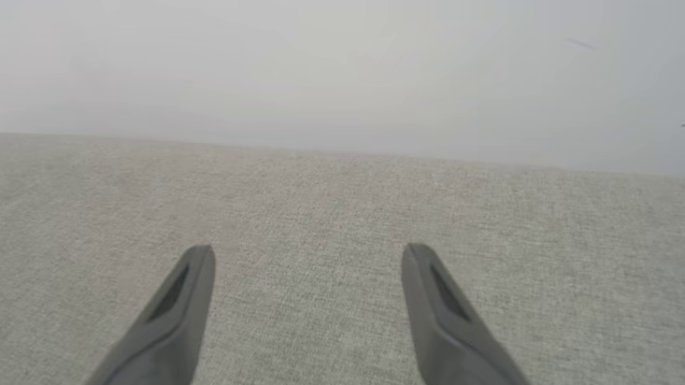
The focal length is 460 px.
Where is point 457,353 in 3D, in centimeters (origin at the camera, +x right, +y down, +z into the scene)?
(1.9, 2.6, 7.9)

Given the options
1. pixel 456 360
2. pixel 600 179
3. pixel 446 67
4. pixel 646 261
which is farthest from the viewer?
pixel 446 67

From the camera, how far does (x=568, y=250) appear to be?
0.217 m

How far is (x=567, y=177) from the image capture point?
0.880 ft

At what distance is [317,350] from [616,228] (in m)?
0.152

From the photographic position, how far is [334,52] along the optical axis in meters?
0.412

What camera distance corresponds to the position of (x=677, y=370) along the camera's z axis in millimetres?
166

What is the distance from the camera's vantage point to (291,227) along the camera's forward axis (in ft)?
0.793

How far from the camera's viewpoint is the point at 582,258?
0.698ft

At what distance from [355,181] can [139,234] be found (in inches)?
4.94

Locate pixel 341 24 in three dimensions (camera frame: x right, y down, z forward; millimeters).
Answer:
(-1, -145, 396)

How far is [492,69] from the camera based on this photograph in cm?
39.1

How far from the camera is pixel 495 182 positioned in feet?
0.873

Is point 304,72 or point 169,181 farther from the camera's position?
point 304,72

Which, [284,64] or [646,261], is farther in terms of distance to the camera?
[284,64]

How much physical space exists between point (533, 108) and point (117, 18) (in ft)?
1.311

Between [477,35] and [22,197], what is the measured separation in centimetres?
35.8

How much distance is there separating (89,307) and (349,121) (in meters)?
0.300

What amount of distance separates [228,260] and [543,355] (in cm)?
13.8

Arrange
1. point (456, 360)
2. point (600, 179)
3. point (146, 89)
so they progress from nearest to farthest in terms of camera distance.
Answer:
point (456, 360)
point (600, 179)
point (146, 89)

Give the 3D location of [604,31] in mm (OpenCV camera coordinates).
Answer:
(194, -120, 358)

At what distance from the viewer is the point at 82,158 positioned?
335mm

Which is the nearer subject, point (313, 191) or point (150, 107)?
point (313, 191)
